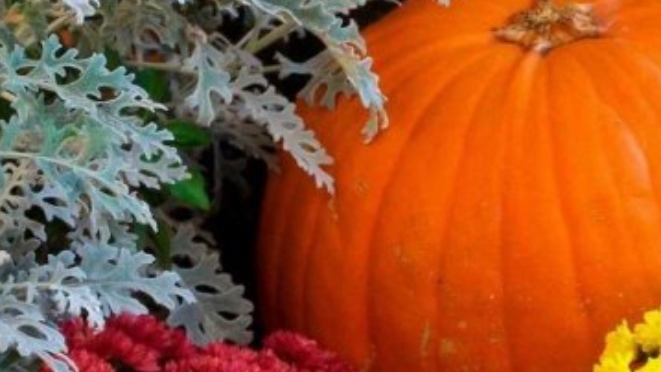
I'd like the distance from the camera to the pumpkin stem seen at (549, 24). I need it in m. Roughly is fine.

1.6

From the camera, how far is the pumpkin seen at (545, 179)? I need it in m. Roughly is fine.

1.5

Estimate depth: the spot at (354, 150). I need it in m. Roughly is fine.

1.5

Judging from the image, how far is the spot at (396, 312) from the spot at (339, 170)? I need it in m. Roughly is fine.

0.1

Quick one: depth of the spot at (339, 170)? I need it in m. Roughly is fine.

1.5

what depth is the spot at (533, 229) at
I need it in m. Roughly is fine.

1.5

